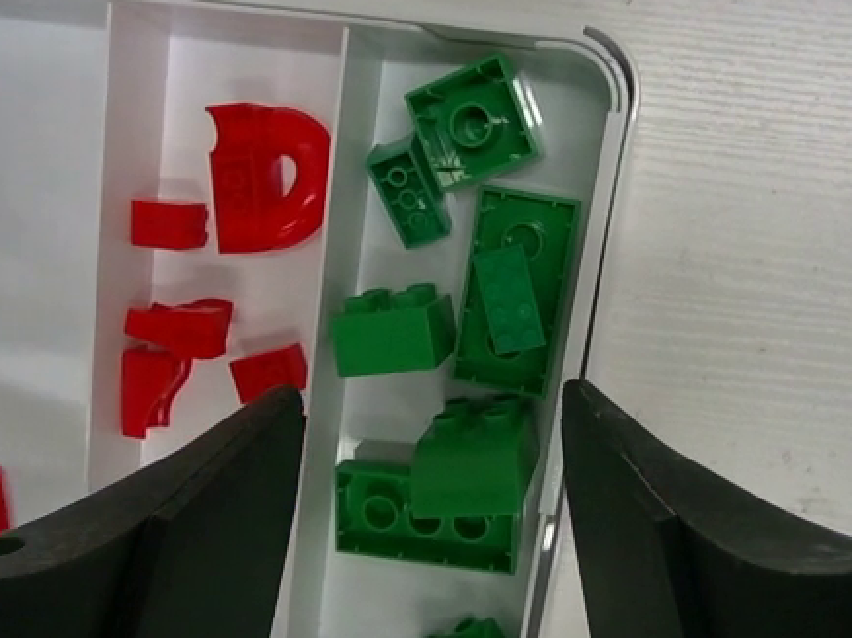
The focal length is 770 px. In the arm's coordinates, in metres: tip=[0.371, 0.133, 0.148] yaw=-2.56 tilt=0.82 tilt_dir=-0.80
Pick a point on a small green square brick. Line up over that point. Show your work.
Small green square brick: at (500, 270)
Spot straight below the gripper: (501, 342)
Error right in the picture ≈ 0.000 m
Error up in the picture ≈ 0.022 m
Picture right, in the arm's axes = (cos(yaw), sin(yaw)) = (cos(-2.56), sin(-2.56)) = (-0.836, -0.549)
Picture up, in the arm's axes = (-sin(yaw), cos(yaw)) = (0.549, -0.836)
Move = error right · picture right + error up · picture up = 0.000 · (-0.836, -0.549) + 0.022 · (0.549, -0.836) = (0.012, -0.018) m
New position = tip + move = (0.371, 0.133) + (0.012, -0.018) = (0.383, 0.115) m
Length of the move = √(0.012² + (-0.018)²) = 0.022 m
Lined up to begin with (within 0.02 m)? 0.022 ≥ 0.02, so no
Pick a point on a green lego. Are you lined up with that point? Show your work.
Green lego: at (474, 118)
Spot straight below the gripper: (501, 342)
Error right in the picture ≈ -0.008 m
Error up in the picture ≈ 0.068 m
Picture right, in the arm's axes = (cos(yaw), sin(yaw)) = (cos(-2.56), sin(-2.56)) = (-0.836, -0.549)
Picture up, in the arm's axes = (-sin(yaw), cos(yaw)) = (0.549, -0.836)
Move = error right · picture right + error up · picture up = -0.008 · (-0.836, -0.549) + 0.068 · (0.549, -0.836) = (0.044, -0.052) m
New position = tip + move = (0.371, 0.133) + (0.044, -0.052) = (0.415, 0.081) m
Length of the move = √(0.044² + (-0.052)²) = 0.068 m
Lined up (within 0.02 m)? 0.068 ≥ 0.02, so no
